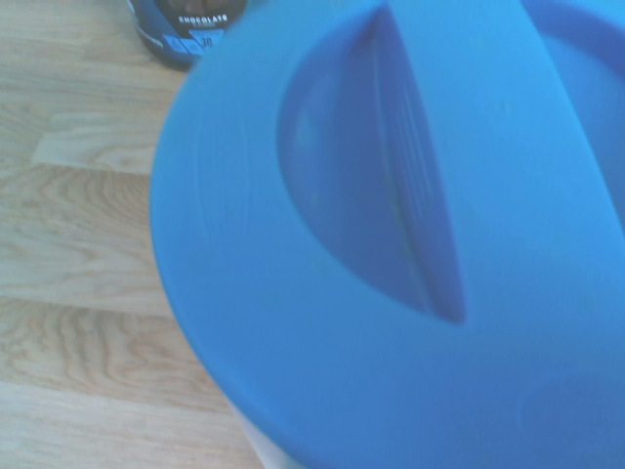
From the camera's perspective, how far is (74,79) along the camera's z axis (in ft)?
1.76

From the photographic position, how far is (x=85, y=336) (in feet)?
1.30

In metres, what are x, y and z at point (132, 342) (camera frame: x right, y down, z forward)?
(-0.120, 0.075, 0.392)

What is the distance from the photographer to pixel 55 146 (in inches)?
19.34

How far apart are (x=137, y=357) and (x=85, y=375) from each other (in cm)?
3.3

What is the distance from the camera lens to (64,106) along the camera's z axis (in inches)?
20.38

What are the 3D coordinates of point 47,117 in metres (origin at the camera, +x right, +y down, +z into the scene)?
(-0.227, -0.095, 0.509)

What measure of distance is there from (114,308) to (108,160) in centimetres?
13.6

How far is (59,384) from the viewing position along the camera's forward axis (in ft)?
1.24

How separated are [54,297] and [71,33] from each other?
28.7 centimetres

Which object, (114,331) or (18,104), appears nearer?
(114,331)

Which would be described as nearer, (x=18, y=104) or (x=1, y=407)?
(x=1, y=407)

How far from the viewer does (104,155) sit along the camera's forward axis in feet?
1.59

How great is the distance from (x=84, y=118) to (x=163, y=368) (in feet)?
0.80

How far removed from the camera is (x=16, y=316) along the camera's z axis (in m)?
0.41

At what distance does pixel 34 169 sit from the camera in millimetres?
477

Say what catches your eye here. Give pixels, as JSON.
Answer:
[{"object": "blue lid", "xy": [409, 253]}]

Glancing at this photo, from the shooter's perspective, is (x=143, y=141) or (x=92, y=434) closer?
(x=92, y=434)
